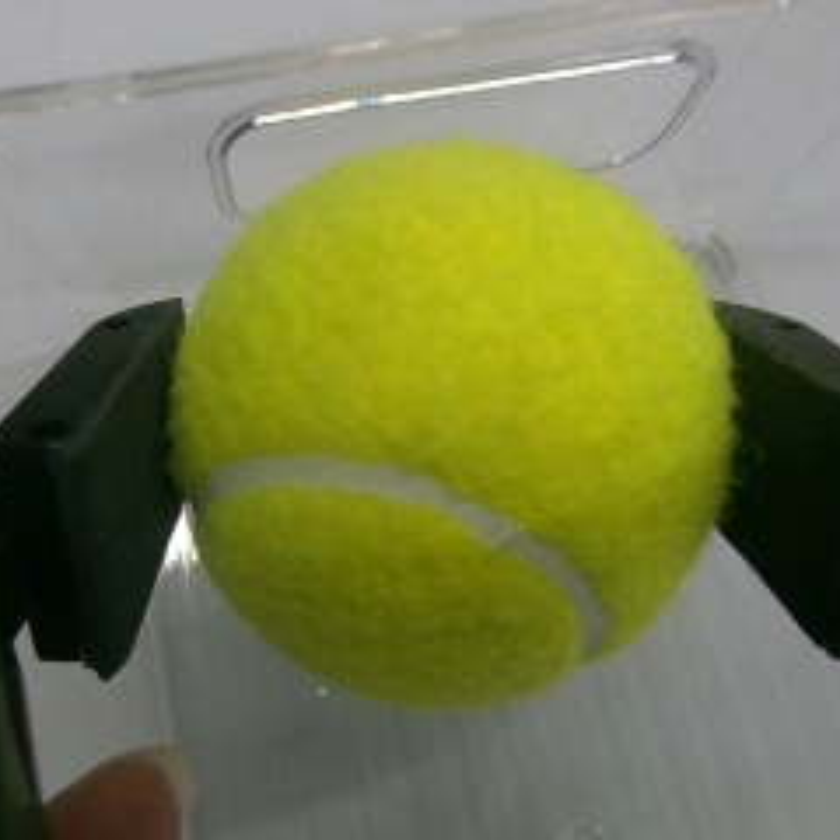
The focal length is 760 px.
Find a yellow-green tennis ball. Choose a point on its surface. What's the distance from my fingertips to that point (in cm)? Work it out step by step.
Where the fingertips would meet: pixel (425, 387), depth ≈ 10.8 cm
Yellow-green tennis ball: pixel (449, 411), depth ≈ 5.9 cm
Forward = object depth − fingertip depth = 5.9 − 10.8 = -4.9 cm
Right of the fingertips ≈ 0.0 cm
Down from the fingertips ≈ 0.4 cm
Straight-line distance = √(forward² + right² + down²) = √((-4.9)² + 0.0² + 0.4²) = 4.9 cm
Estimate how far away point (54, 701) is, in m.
0.14
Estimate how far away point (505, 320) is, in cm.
6.1
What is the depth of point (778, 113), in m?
0.16
